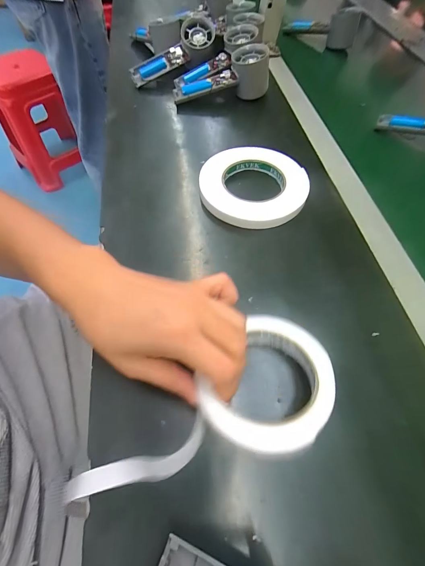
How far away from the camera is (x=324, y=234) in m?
0.326

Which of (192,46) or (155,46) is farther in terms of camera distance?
(155,46)

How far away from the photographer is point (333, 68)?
2.159 ft

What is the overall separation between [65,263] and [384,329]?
290 millimetres

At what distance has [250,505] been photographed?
203 millimetres

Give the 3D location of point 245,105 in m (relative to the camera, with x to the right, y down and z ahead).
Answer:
(0.054, -0.291, 0.459)

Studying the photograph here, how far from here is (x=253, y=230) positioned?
0.331 meters

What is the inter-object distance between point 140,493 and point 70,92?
965mm

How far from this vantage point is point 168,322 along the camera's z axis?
0.616ft

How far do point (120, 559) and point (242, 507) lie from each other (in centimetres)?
8.9

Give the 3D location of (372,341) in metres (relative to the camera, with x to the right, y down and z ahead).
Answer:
(0.150, 0.056, 0.267)

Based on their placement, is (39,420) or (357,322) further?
(39,420)

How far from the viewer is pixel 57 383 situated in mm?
404

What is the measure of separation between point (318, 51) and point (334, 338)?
26.01 inches

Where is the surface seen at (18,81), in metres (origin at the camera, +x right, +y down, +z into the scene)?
(-0.752, -0.782, 1.063)

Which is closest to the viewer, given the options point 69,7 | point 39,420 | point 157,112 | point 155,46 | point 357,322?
point 357,322

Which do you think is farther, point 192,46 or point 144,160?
point 192,46

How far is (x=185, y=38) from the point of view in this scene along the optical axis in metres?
0.471

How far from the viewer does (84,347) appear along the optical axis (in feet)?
1.412

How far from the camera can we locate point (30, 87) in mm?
1034

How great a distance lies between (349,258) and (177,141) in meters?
0.296

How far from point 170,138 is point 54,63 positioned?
0.551 metres

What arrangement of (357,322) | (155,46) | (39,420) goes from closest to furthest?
1. (357,322)
2. (39,420)
3. (155,46)
